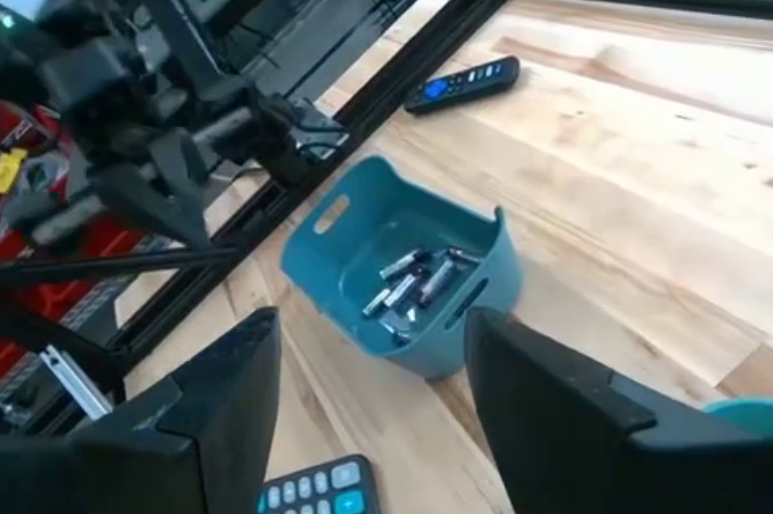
The lateral correction needed for the blue bin at (x=394, y=218) is to the right.
Right now, the battery at (x=415, y=256) is 40.4 cm from the gripper tips.
Along the camera's viewing axis, the blue bin at (x=394, y=218) is 55.1 cm out.
